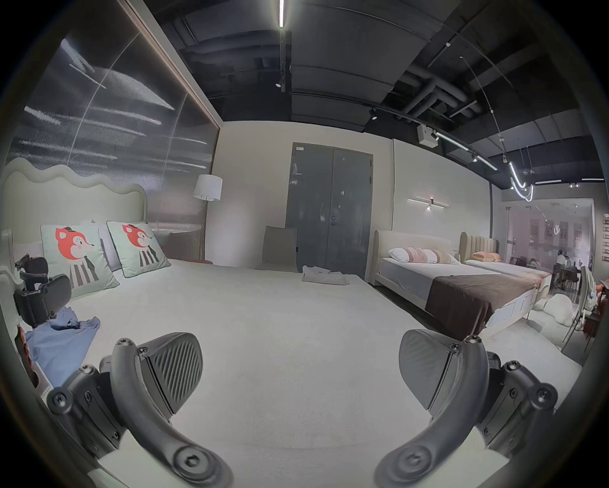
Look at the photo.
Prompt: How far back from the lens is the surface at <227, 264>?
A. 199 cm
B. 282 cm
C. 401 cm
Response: B.

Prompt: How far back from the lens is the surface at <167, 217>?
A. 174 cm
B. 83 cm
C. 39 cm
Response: A.

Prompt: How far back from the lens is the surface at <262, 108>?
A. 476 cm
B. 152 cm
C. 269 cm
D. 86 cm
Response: C.

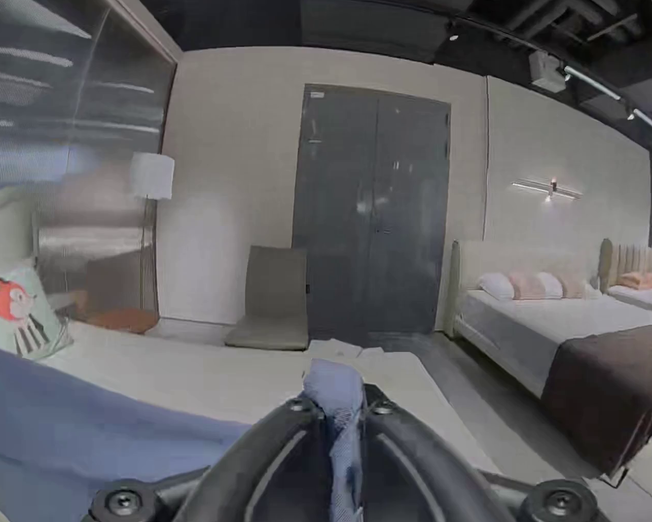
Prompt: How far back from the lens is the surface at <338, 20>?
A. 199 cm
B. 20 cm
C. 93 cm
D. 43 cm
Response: A.

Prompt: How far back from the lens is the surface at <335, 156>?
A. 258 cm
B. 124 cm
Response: A.

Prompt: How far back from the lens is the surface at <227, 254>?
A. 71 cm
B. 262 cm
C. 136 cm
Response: B.

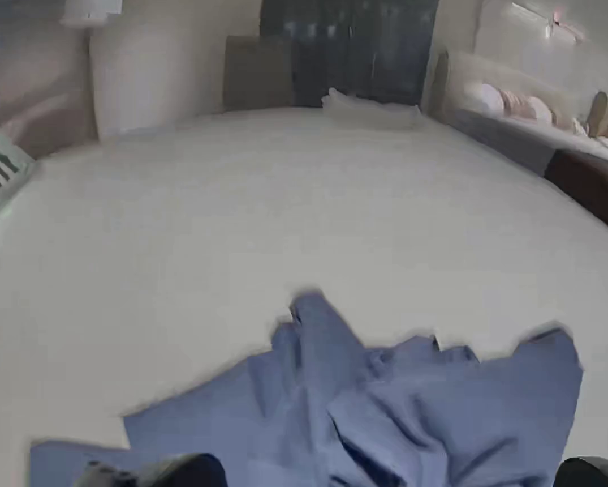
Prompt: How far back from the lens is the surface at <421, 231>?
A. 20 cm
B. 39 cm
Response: B.

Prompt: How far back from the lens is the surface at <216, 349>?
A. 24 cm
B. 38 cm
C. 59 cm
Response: A.

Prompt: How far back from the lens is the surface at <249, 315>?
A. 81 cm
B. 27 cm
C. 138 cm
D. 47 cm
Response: B.

